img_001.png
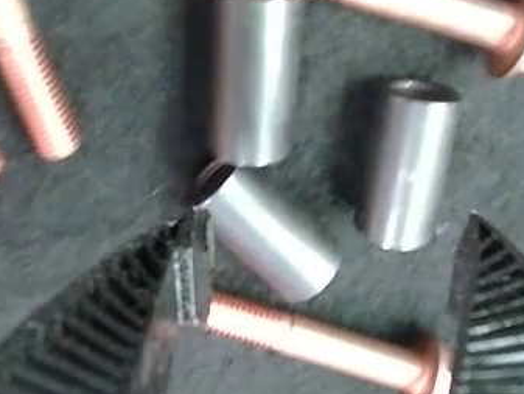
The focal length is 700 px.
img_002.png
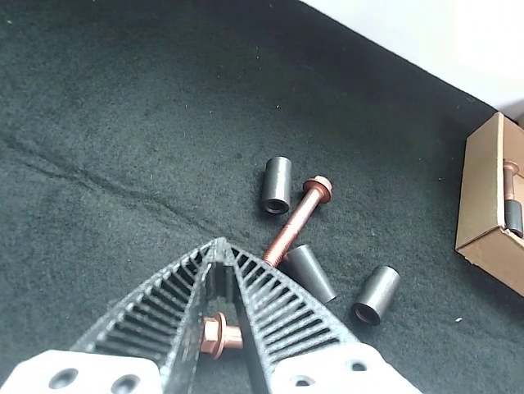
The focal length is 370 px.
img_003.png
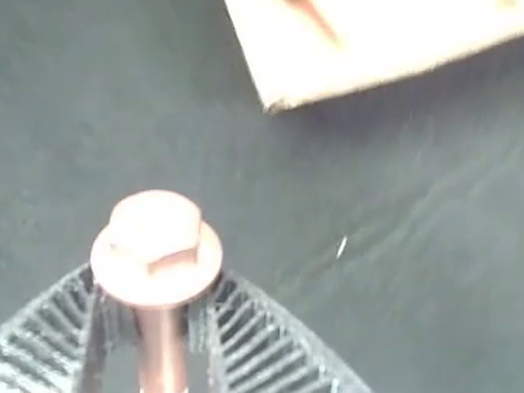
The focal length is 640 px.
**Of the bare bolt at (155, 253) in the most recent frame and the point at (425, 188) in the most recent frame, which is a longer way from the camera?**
the point at (425, 188) in the most recent frame

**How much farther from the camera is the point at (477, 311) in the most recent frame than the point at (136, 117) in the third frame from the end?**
6.8 centimeters

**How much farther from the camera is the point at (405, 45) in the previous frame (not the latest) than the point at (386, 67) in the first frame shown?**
23.3 centimeters

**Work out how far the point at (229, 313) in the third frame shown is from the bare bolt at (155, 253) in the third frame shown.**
around 1.6 centimeters

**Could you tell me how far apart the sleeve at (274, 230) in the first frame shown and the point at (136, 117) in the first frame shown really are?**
around 4.4 centimeters

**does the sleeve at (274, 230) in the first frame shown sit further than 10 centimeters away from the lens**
yes

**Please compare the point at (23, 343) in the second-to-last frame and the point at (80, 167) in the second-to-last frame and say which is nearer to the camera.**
the point at (23, 343) in the second-to-last frame

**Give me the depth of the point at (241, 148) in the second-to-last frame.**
around 24.7 centimeters

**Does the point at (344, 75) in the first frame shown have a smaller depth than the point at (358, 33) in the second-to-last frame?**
yes

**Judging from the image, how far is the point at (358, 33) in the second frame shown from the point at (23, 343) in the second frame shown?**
around 38.9 centimeters

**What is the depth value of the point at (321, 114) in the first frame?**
around 18.0 centimeters

